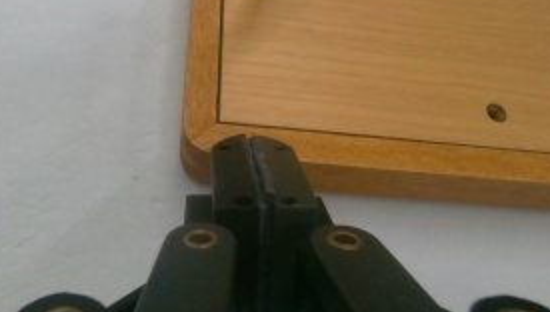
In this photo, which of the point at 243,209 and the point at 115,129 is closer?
the point at 243,209

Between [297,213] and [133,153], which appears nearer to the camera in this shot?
[297,213]

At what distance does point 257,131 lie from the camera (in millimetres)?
109

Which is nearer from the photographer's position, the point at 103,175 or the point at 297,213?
the point at 297,213

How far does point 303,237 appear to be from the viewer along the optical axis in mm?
79

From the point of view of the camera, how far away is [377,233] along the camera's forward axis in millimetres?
125

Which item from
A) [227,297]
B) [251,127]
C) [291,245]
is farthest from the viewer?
[251,127]

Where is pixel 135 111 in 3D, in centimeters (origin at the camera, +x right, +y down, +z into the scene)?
(-4.2, -1.4, 12.7)

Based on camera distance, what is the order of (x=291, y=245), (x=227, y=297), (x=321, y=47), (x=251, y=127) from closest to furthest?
(x=227, y=297) < (x=291, y=245) < (x=251, y=127) < (x=321, y=47)

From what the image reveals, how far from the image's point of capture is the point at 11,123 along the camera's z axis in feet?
0.38

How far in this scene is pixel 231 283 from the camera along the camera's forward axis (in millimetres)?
62

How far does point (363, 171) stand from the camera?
0.11 m

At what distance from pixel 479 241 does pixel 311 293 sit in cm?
8.0

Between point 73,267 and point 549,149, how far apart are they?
0.428 feet

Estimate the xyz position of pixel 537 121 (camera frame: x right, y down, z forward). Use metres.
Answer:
(0.073, -0.009, 0.133)

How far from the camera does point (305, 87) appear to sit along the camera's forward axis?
0.393ft

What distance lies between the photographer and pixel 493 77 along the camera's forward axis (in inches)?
5.49

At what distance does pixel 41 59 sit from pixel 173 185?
0.192 ft

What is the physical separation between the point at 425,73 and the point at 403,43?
0.039 feet

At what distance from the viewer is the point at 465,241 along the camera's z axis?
13.3cm

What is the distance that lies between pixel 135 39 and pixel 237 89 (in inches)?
1.92

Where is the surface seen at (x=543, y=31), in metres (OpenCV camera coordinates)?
(0.086, -0.040, 0.156)
